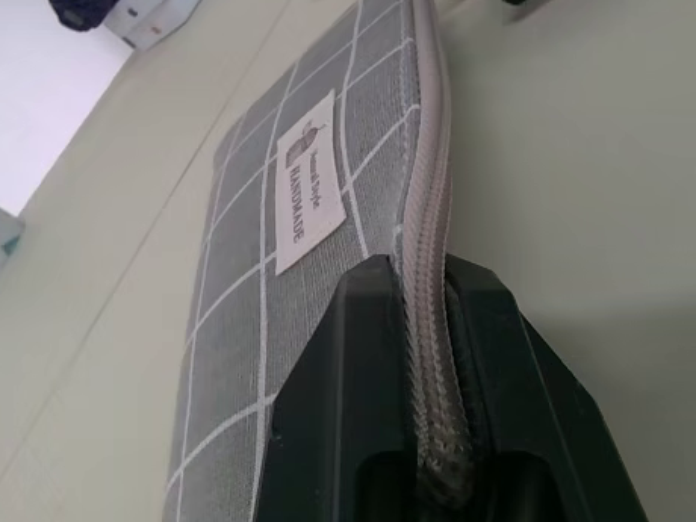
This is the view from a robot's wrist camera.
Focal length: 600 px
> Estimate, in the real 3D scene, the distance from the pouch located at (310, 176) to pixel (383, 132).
The distance is about 2.8 centimeters.
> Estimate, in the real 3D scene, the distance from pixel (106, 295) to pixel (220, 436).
The distance is about 22.3 centimeters.
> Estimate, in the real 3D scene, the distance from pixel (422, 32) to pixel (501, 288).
The distance is about 10.0 centimeters.
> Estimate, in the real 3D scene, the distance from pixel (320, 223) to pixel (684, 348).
The distance is about 7.7 centimeters.
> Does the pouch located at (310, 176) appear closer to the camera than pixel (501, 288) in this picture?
no
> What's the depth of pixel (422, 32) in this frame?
Close to 15.5 centimeters.
